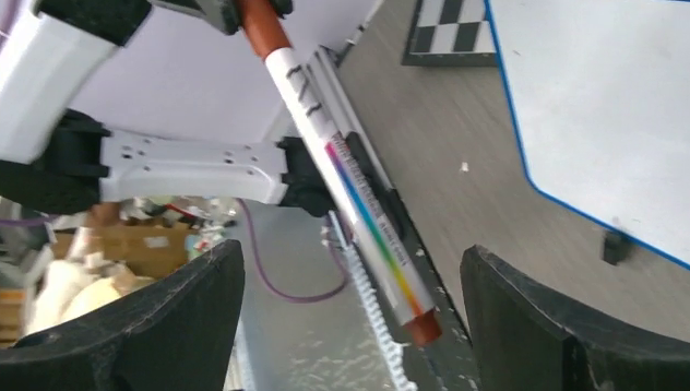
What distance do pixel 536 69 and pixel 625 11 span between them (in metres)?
0.09

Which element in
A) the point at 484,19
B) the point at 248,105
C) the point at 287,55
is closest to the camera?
the point at 287,55

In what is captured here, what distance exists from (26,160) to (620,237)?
510mm

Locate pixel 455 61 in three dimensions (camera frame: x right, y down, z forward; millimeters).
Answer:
(131, -157, 548)

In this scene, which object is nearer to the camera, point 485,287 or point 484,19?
point 485,287

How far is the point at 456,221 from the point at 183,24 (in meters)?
0.51

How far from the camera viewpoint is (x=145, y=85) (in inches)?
31.02

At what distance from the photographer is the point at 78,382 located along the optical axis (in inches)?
2.44

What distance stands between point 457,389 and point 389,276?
0.44m

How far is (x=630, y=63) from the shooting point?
0.26 metres

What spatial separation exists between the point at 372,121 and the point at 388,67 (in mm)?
81

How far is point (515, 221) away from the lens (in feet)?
1.57

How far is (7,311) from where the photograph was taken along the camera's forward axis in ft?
10.39

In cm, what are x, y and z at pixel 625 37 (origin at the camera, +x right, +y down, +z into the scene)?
(15.7, -8.8, 25.6)

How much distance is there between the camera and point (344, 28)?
0.82 meters

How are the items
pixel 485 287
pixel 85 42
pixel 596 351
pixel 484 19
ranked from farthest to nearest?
pixel 484 19 > pixel 85 42 > pixel 485 287 > pixel 596 351

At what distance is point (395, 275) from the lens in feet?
0.42

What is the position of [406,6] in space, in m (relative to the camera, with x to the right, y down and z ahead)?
(0.089, -0.270, 0.666)

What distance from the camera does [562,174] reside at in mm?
388

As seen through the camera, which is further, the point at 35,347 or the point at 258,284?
the point at 258,284

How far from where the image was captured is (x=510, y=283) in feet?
0.33

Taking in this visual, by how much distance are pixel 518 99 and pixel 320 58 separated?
51.8cm

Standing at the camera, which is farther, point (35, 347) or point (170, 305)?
point (170, 305)
